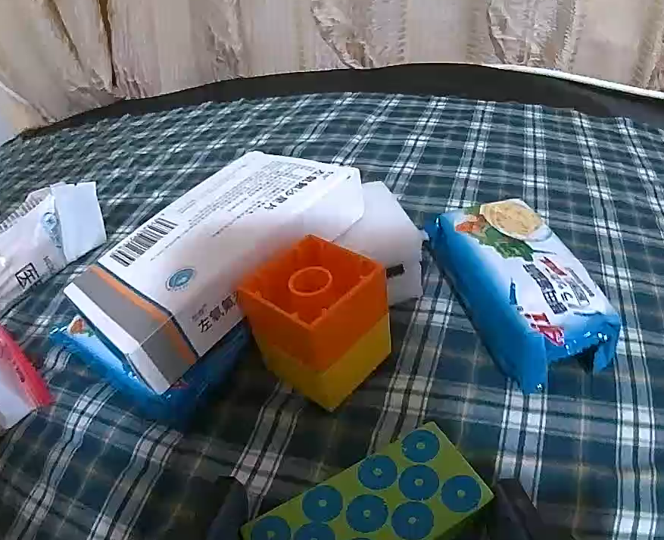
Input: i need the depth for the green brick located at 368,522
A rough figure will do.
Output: 10 cm
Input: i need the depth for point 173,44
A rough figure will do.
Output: 47 cm
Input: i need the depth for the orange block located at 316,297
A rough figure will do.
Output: 13 cm
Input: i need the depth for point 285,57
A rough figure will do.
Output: 46 cm
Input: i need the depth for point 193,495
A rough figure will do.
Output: 13 cm
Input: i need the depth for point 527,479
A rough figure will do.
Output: 12 cm
